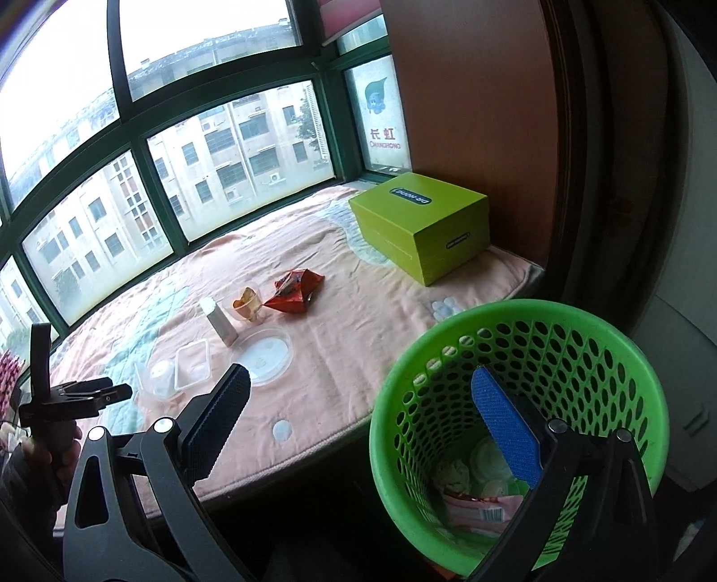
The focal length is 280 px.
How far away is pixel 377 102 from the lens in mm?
928

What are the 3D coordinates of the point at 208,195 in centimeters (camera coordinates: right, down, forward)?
(-47.6, -29.4, 73.5)

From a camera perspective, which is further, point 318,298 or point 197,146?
point 197,146

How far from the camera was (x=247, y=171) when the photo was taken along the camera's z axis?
770 millimetres

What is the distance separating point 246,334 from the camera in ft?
1.251

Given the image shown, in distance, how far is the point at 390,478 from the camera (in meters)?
0.156

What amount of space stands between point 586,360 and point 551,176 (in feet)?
0.748

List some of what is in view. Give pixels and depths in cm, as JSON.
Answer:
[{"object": "wrapper", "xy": [475, 506], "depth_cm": 23.8}, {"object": "green basket", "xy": [537, 323], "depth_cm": 25.9}]

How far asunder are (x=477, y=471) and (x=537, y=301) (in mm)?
243

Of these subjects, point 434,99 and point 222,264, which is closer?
point 434,99

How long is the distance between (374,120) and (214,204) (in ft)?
2.386

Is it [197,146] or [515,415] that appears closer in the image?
[515,415]

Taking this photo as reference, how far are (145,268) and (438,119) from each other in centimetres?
92.0

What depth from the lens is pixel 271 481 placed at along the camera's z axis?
0.689 feet

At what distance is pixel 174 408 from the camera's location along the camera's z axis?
0.288 meters

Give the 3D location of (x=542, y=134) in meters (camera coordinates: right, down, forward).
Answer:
(0.226, -0.193, 0.248)

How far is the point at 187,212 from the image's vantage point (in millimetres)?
716

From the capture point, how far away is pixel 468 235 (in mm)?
368
